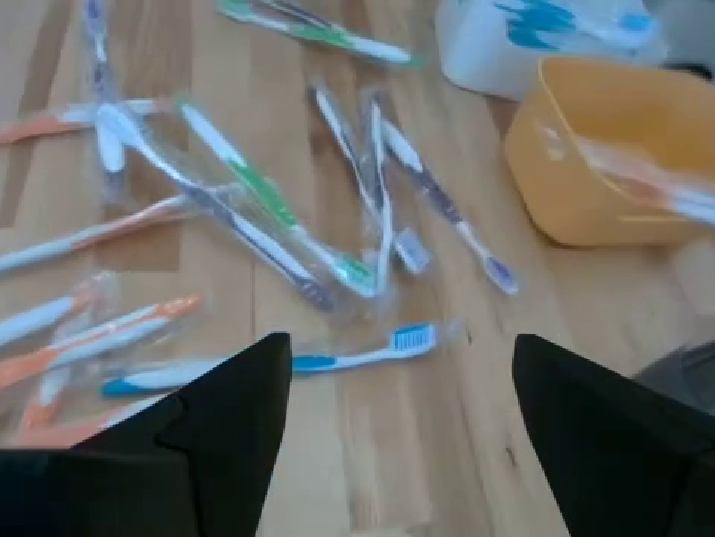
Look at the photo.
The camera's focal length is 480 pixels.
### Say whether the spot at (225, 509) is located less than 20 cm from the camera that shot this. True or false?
true

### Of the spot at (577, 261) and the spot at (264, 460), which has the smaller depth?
The spot at (264, 460), I think.

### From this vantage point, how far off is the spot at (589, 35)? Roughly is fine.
The depth is 41 cm.

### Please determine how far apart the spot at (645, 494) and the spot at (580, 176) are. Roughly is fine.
Somewhere around 30 cm.

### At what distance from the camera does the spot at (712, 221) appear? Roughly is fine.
Approximately 36 cm.

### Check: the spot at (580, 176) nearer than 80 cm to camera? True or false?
true

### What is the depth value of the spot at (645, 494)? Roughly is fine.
Somewhere near 6 cm.

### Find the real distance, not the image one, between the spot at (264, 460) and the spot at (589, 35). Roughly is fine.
It comes to 46 cm.

